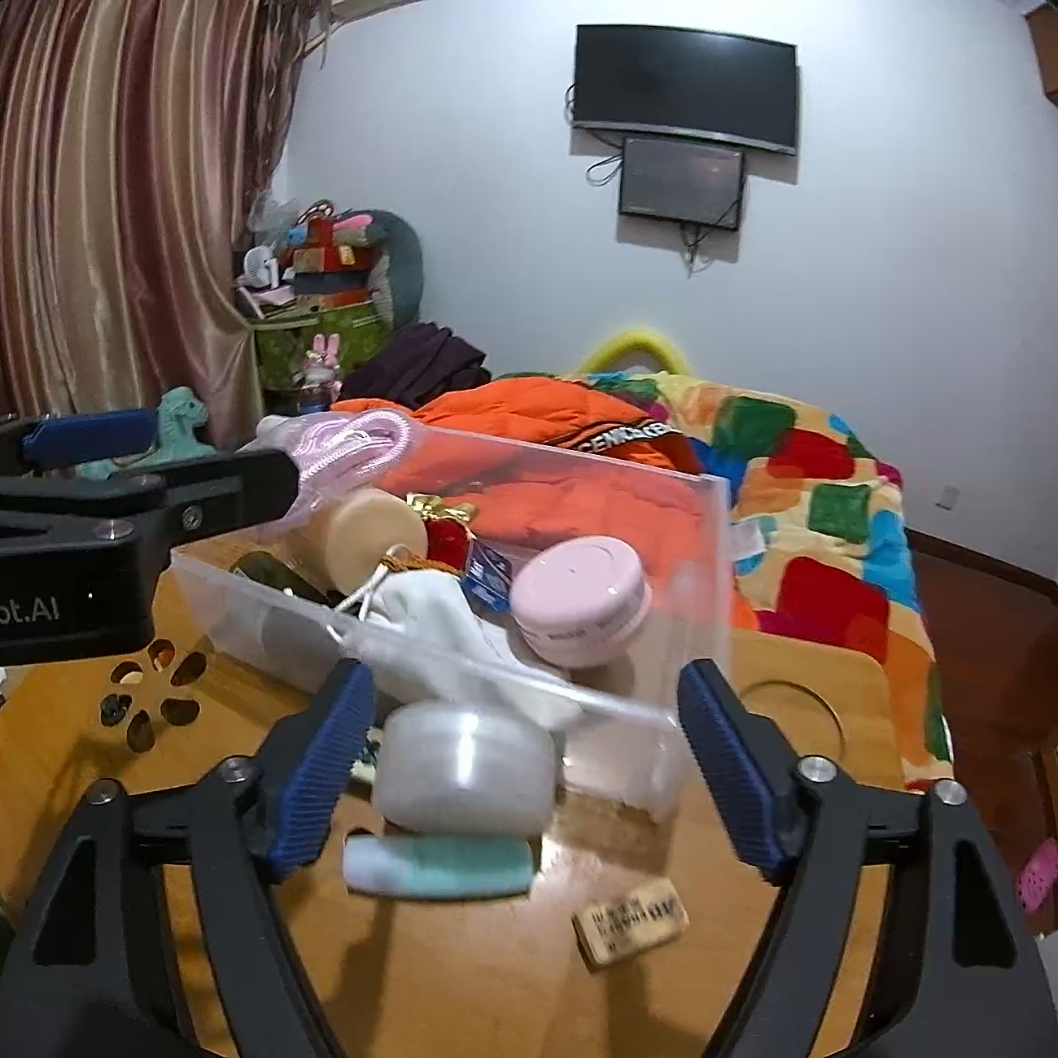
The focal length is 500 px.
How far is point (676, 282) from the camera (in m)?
1.476
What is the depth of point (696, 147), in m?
1.132
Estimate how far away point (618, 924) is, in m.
0.140
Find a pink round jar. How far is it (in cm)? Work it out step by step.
Position in the image: (584, 603)
Opposite edges: (521, 634), (645, 573)
Span in pixels = √((645 − 521)² + (634 − 573)²) = 138 px
Actual span ≈ 5.9 cm
Distance from the camera = focal length × actual span / span in pixels = 500 × 5.9 / 138 = 21.4 cm
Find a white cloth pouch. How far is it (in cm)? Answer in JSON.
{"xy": [434, 627], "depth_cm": 18.7}
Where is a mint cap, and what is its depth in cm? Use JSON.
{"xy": [442, 867], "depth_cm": 15.4}
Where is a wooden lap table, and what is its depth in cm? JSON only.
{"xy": [450, 961], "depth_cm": 13.4}
